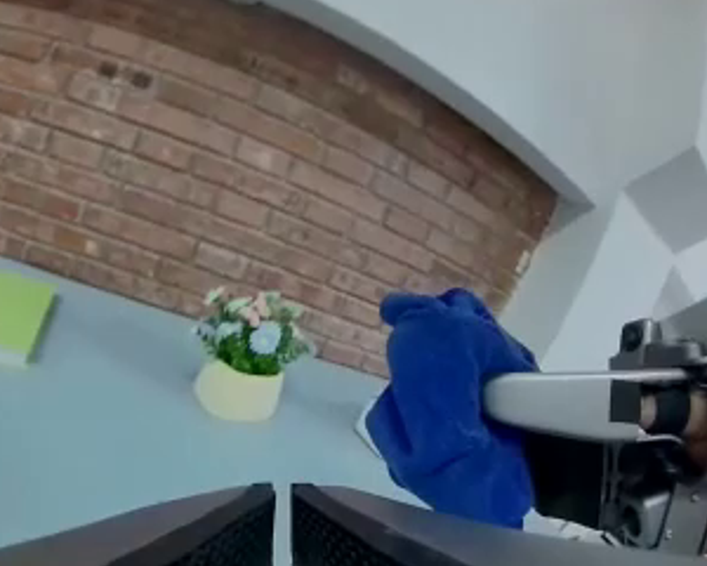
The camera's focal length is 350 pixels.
Input: Which of these is closer to the viewer: the spot at 189,175 or the spot at 227,347? Answer in a sentence.
Output: Pretty sure it's the spot at 227,347.
Input: Estimate the distance between the camera and the spot at 154,50. Tell me briefly.
Output: 22 in from the camera.
Input: How much farther off is the spot at 512,100 than the spot at 111,130? Tell me briefly.
Output: 5 in.
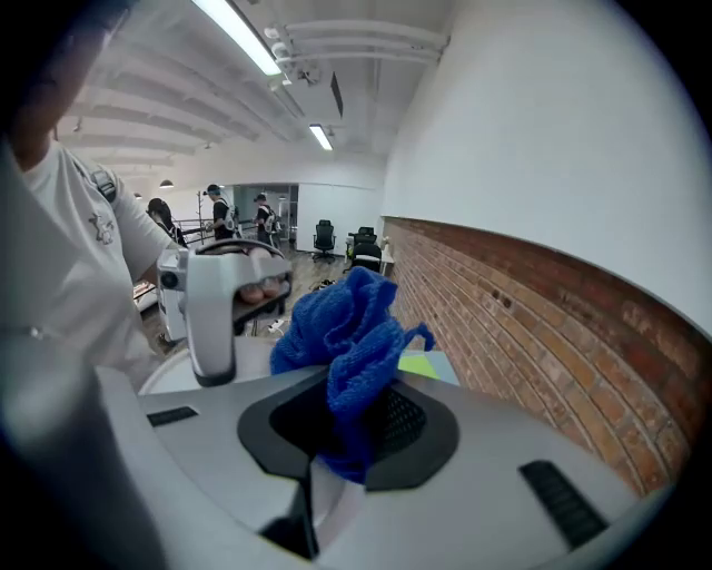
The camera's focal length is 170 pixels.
Input: Which of these is closer to the viewer: the spot at 378,128 or the spot at 344,182? Answer in a sentence.
Output: Pretty sure it's the spot at 378,128.
Input: Estimate the distance between the camera and the spot at 463,292. Tell me briefly.
Output: 31 in from the camera.
Input: How much farther off is the spot at 354,204 than the spot at 402,202? Tell me briefly.
Output: 108 in.
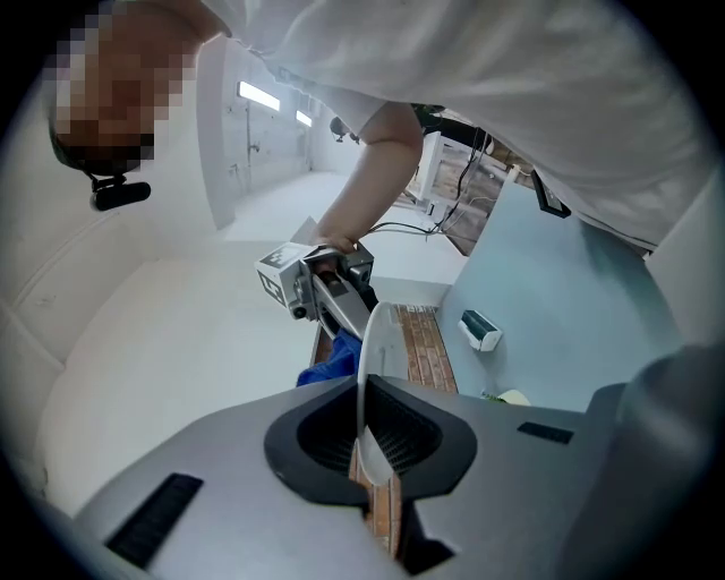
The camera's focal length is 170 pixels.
Input: Which of these is closer to the viewer: the spot at 231,383 or the spot at 438,424? Answer in a sentence.
Output: Pretty sure it's the spot at 438,424.
Input: Estimate the distance between the camera and the spot at 407,313. Tell me briefly.
Output: 40 in from the camera.
Input: How much farther off is the spot at 248,276 than the spot at 503,223? Tell me briefly.
Output: 13 in.
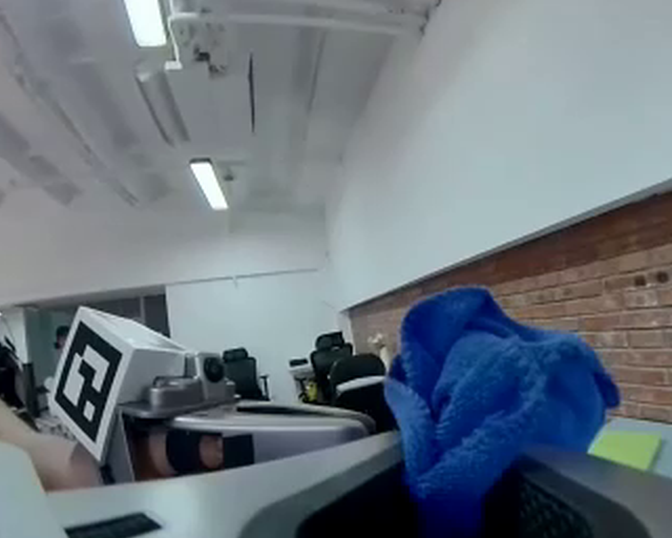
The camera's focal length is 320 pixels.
Input: Which of these is closer to the viewer: the spot at 423,209 or the spot at 406,436? Answer in a sentence.
Output: Pretty sure it's the spot at 406,436.
Input: Estimate the distance between the camera and the spot at 236,78. Tell me briefly.
Output: 78 in from the camera.
Input: How much farther off is the spot at 628,436 than the spot at 427,404? Tell me briefly.
Output: 17 in.
